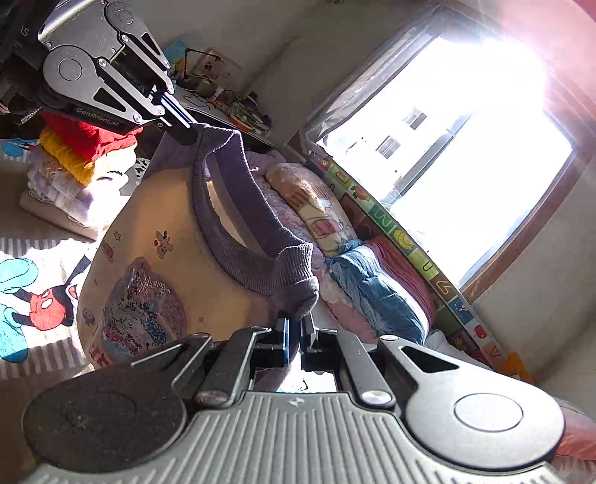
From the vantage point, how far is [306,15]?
1627 millimetres

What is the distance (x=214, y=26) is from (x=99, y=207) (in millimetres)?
1640

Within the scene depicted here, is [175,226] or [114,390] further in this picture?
[175,226]

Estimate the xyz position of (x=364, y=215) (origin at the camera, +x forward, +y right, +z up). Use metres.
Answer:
(1.516, 0.390, 0.199)

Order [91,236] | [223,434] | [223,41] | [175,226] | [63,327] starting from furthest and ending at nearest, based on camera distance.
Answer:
[223,41]
[91,236]
[63,327]
[175,226]
[223,434]

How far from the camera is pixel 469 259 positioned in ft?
4.448

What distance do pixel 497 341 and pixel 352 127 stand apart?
153.6 centimetres

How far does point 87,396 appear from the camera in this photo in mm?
46

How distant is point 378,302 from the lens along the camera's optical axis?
1.089 meters

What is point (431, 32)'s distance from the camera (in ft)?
4.024

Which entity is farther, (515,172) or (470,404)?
(515,172)

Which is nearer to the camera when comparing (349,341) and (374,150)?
(349,341)

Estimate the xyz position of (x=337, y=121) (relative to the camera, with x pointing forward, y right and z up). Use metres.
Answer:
(1.535, 0.258, 0.783)

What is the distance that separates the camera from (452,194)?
1.386 metres

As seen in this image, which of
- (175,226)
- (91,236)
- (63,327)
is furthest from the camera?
(91,236)

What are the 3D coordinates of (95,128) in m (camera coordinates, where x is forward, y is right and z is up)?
(0.371, -0.361, 0.223)

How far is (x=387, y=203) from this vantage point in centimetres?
154.8

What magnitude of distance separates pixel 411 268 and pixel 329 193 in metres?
0.600

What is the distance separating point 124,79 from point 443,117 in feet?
5.712

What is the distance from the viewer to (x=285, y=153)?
1751 mm

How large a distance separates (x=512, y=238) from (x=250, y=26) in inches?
86.37

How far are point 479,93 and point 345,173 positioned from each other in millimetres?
1055

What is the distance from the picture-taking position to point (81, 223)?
0.494 metres
